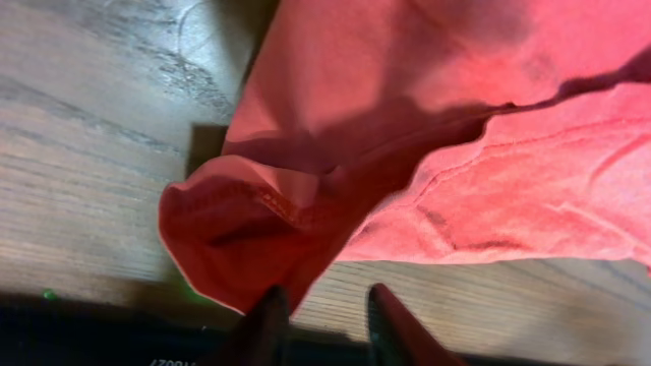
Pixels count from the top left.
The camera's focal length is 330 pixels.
distance from camera to the orange-red garment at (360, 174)? Answer in meters. Roughly is fine. It's about 0.11 metres away.
Before grasping the orange-red garment, does the gripper need to go left? Reply YES or NO. NO.
